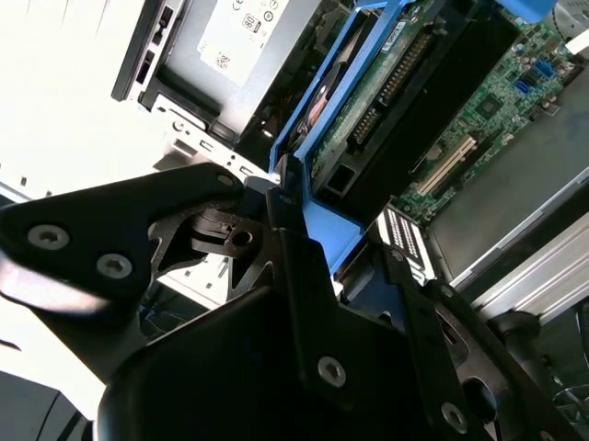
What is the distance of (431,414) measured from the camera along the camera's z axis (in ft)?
0.227

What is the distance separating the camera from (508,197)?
36.5cm

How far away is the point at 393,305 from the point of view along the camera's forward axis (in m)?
0.102

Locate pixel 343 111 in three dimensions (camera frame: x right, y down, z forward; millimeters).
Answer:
(20, -43, 145)

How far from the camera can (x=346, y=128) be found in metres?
0.135

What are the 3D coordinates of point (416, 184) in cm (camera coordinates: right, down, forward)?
(15.0, -4.2, 44.4)

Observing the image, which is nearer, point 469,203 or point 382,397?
point 382,397

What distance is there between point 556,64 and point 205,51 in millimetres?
350

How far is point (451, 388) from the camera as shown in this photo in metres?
0.078

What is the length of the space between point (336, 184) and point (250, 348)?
76 mm

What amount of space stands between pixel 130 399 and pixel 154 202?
0.154 feet

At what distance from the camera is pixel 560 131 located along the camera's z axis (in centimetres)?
35.4

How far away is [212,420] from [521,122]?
456 millimetres

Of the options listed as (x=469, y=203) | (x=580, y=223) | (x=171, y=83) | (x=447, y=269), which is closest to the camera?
(x=171, y=83)

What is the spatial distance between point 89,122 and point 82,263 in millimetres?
497

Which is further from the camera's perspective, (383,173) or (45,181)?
(45,181)

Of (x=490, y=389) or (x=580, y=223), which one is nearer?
(x=490, y=389)

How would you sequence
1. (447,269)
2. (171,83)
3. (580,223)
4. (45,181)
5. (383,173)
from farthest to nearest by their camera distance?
(45,181) > (580,223) > (447,269) > (171,83) > (383,173)

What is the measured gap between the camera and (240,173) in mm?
300

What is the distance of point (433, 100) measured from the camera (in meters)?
0.116

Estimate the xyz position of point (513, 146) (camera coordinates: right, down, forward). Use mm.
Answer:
(248, -81, 407)

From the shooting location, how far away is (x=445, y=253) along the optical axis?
1.337 feet

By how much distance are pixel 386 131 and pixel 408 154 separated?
0.011 meters
